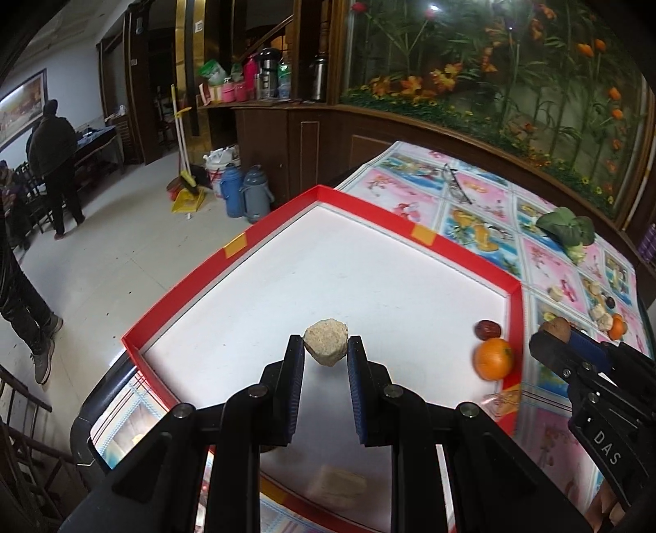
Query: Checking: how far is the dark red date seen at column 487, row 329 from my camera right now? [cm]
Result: 17.7
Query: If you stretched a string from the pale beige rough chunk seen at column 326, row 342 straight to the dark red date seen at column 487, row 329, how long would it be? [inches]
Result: 5.9
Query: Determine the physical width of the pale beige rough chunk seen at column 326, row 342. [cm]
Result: 2.2
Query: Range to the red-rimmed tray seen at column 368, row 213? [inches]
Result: 10.4
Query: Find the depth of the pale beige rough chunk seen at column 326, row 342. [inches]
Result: 4.5
